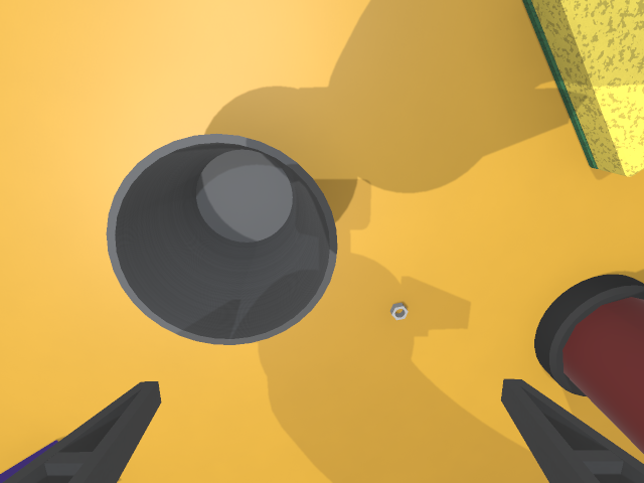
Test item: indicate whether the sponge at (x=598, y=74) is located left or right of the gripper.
right
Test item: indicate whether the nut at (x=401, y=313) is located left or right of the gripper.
right
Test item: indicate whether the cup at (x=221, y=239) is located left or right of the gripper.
left
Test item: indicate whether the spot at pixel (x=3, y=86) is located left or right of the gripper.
left
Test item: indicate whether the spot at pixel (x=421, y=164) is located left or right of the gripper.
right
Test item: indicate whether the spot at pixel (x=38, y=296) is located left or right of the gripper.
left
